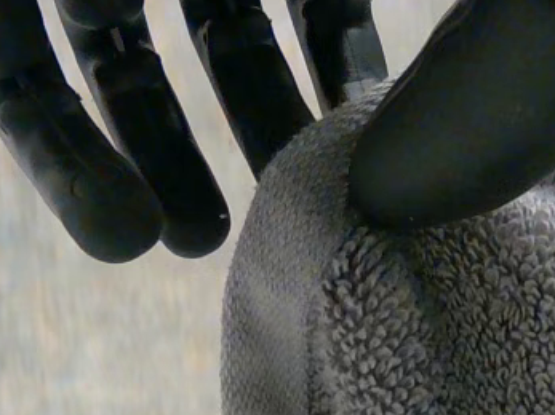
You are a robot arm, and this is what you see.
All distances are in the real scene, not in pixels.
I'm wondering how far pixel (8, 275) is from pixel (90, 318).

approximately 3.9 inches

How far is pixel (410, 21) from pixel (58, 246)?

approximately 18.2 inches

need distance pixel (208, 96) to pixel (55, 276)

approximately 10.2 inches

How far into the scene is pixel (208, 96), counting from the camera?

approximately 27.8 inches

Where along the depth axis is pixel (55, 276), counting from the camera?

approximately 27.0 inches

